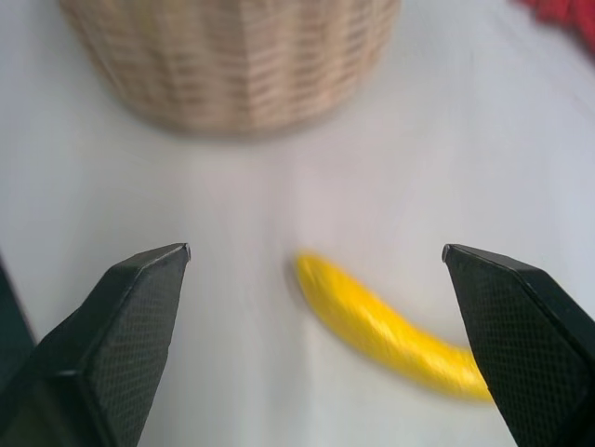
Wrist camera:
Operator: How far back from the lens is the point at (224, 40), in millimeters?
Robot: 153 millimeters.
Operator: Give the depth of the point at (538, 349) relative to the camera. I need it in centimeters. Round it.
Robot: 6 centimeters.
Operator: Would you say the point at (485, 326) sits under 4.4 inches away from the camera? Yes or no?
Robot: Yes.
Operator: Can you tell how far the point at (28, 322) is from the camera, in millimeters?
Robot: 178 millimeters.
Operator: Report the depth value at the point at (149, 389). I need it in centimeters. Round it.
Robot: 7 centimeters.
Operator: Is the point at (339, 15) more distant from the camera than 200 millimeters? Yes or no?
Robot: No.
